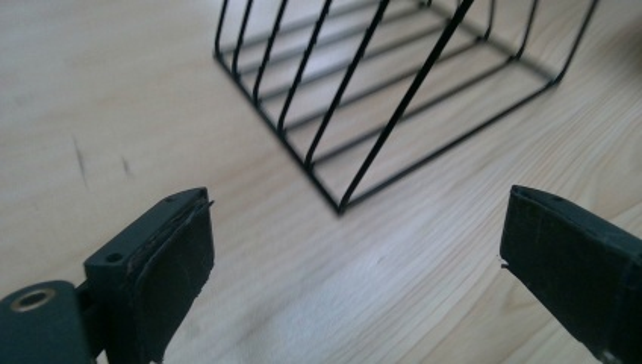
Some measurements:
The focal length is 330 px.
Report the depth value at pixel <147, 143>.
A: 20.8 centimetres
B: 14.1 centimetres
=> A: 20.8 centimetres
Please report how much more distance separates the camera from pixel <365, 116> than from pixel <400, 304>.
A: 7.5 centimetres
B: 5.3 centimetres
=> A: 7.5 centimetres
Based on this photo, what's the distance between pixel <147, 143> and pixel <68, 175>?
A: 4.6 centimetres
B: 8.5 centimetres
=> A: 4.6 centimetres
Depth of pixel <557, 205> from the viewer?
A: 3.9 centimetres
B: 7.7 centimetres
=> B: 7.7 centimetres
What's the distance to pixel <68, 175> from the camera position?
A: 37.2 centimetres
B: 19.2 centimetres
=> B: 19.2 centimetres
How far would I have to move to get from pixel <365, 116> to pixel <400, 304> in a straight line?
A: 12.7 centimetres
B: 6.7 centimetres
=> A: 12.7 centimetres
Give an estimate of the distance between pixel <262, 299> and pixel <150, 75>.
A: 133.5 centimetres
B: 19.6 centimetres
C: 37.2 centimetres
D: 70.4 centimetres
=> B: 19.6 centimetres
